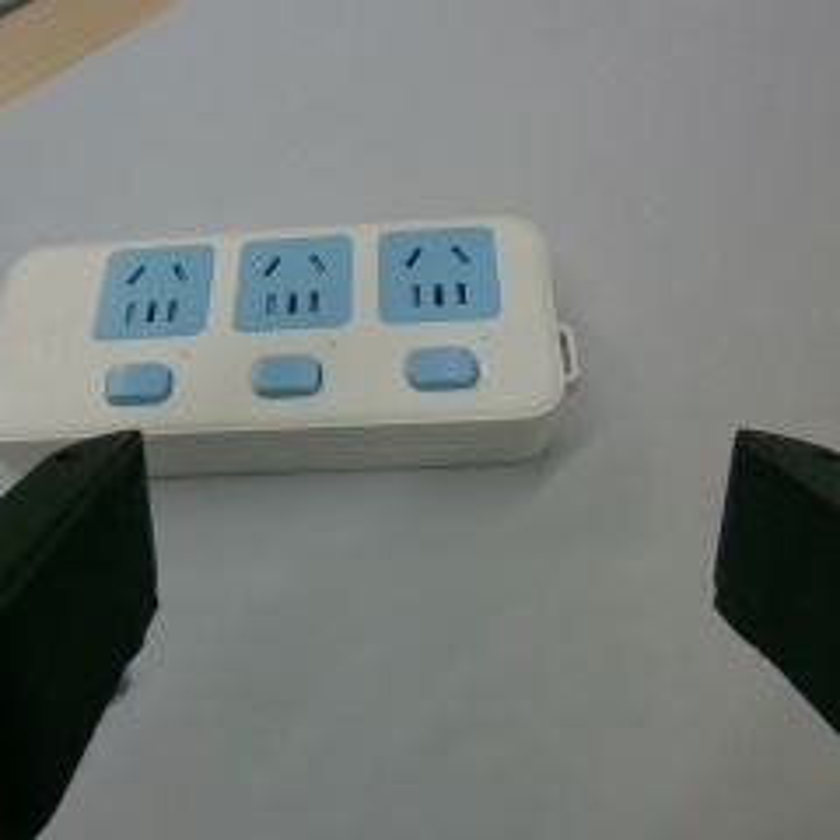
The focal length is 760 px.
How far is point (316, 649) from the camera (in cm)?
20.2
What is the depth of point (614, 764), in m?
0.183
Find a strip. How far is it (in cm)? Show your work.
Position in the image: (274, 341)
Opposite edges: (268, 233), (277, 470)
Size in pixels = √((277 − 268)² + (470 − 233)²) = 237 px
Physical size ≈ 7.3 cm
Distance from the camera = focal length × physical size / size in pixels = 760 × 7.3 / 237 = 23.4 cm
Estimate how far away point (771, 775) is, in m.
0.179
